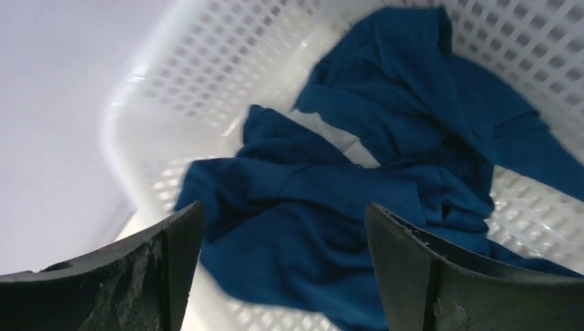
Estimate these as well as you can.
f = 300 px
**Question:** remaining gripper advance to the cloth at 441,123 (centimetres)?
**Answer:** Roughly 7.4 centimetres ahead of the tips.

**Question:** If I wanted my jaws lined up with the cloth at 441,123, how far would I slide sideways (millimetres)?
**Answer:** Maybe 107 millimetres to the right.

